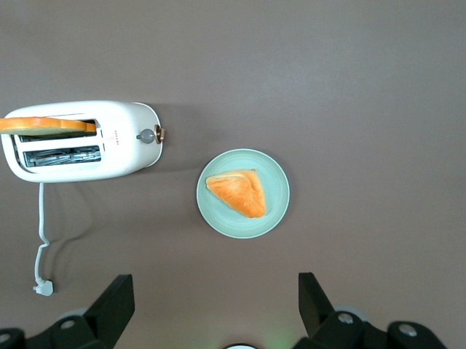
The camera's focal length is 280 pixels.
Operator: Set the gripper width for the triangular pastry at (238, 187): how wide is it?
A: 9.5 cm
B: 17.2 cm
Robot: A: 9.5 cm
Operator: Before I do anything, I need to know how wide the pale green plate is.
A: 20.0 cm
B: 14.0 cm
Robot: A: 20.0 cm
Operator: Looking at this photo, what's the depth of the pale green plate?
A: 37.0 cm
B: 62.7 cm
Robot: B: 62.7 cm
Operator: the toaster vs the triangular pastry at (238, 187), which is further away
A: the toaster
B: the triangular pastry
Robot: B: the triangular pastry
Operator: How much is the distance from the toaster at (124, 145) to the triangular pastry at (238, 187)?
A: 37.5 cm
B: 23.6 cm
C: 59.6 cm
D: 94.7 cm
Robot: B: 23.6 cm
